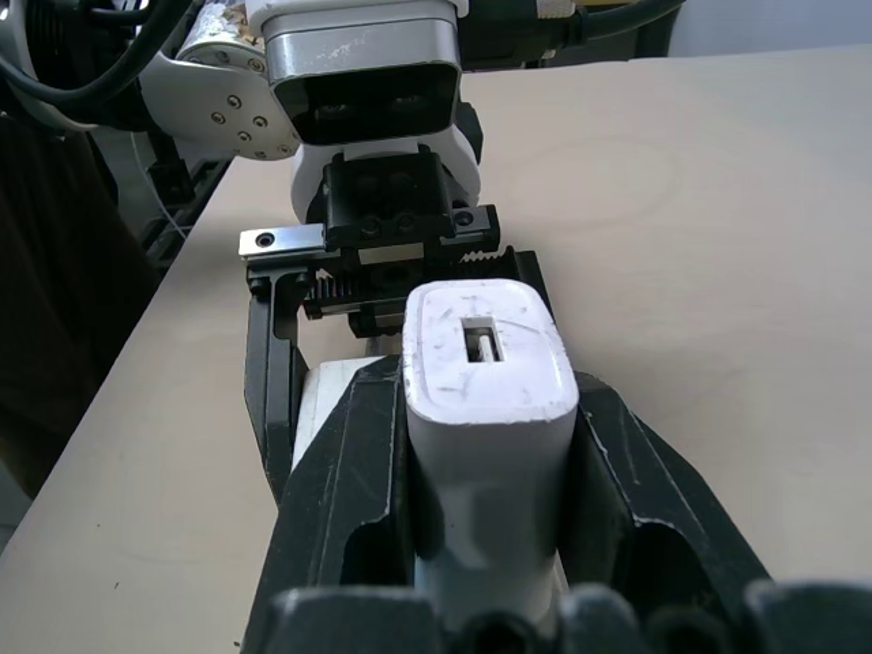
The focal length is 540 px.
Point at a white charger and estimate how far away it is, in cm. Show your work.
Position in the image: (492, 391)
Edge pixels: (418, 458), (567, 449)
Apparent size = sqrt((567 - 418)^2 + (458 - 449)^2) = 149 px
Physical size ≈ 1.9 cm
Distance = focal length * physical size / apparent size = 540 * 1.9 / 149 = 6.9 cm
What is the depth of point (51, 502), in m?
0.156
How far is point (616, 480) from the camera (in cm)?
6.3
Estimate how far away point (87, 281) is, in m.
0.800
